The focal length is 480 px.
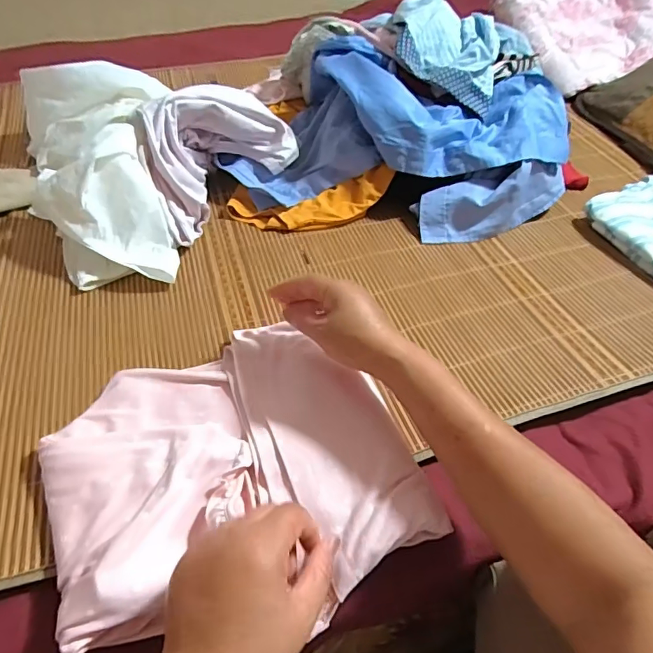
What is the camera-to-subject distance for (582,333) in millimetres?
559

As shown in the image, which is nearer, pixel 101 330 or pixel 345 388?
pixel 345 388

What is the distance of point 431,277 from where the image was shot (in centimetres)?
63.1

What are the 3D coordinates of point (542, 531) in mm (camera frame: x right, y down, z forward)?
(140, 133, 315)

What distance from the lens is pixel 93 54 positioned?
108.5 cm

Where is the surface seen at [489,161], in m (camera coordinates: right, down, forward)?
(0.222, -0.224, 0.659)

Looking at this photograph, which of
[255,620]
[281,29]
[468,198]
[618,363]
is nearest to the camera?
[255,620]

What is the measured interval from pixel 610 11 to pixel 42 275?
1.34 m

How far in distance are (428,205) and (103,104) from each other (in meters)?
0.49

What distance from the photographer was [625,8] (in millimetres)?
1116

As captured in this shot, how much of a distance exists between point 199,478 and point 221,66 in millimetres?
911

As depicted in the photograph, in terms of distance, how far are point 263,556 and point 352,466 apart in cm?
13.3

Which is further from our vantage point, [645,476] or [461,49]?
[461,49]

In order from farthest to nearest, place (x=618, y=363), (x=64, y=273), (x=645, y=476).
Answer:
(x=64, y=273)
(x=618, y=363)
(x=645, y=476)

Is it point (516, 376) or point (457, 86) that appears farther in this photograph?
point (457, 86)

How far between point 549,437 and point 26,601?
0.48 meters

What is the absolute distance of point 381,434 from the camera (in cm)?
43.6

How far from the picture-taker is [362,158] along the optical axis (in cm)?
70.1

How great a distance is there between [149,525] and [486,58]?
731 mm

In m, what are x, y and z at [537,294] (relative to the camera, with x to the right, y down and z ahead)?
(0.264, -0.040, 0.606)

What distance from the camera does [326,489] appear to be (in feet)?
1.30

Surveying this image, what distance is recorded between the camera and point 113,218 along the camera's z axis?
59.0 centimetres

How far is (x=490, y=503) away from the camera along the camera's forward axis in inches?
13.48
